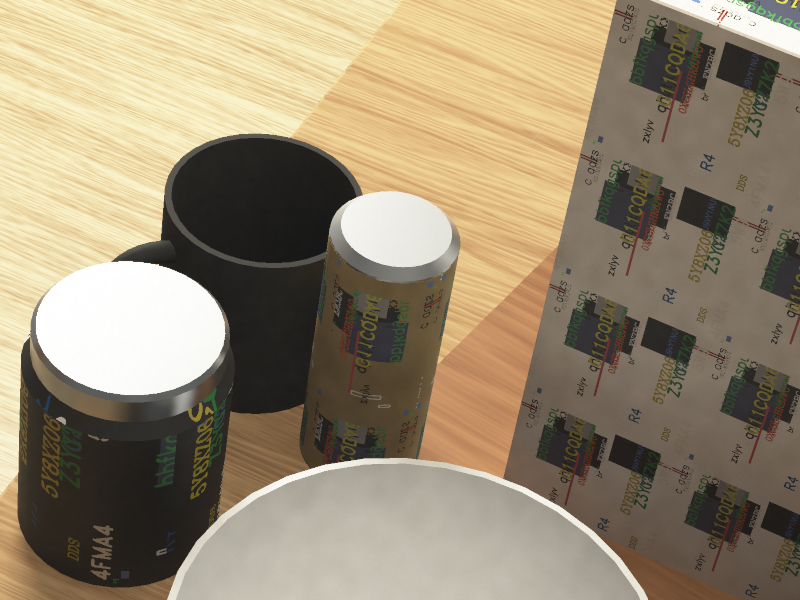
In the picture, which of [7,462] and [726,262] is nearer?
[726,262]

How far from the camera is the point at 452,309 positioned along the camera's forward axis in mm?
1117

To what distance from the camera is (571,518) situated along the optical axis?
36.58 inches

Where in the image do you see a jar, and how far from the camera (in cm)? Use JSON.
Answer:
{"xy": [123, 422], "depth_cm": 90.4}

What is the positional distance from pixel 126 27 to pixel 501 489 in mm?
1394

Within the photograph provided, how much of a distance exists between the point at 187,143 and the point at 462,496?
48.88 inches

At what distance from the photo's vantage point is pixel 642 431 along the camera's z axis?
97.6 cm

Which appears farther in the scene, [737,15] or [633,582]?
[633,582]

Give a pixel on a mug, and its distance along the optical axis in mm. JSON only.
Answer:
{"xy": [262, 223], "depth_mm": 1085}

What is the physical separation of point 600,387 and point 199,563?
0.610 feet

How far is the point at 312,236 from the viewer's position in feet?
3.541

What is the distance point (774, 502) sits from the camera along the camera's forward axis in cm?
96.6

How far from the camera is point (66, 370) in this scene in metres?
0.899

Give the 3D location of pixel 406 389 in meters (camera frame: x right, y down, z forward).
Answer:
(0.003, 0.037, 0.982)

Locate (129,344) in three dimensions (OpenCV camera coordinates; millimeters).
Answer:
(-104, 17, 913)

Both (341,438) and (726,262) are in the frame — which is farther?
(341,438)

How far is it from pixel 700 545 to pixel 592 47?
367 millimetres

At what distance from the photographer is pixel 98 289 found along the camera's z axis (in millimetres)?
933

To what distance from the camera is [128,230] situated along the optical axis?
205.6 cm
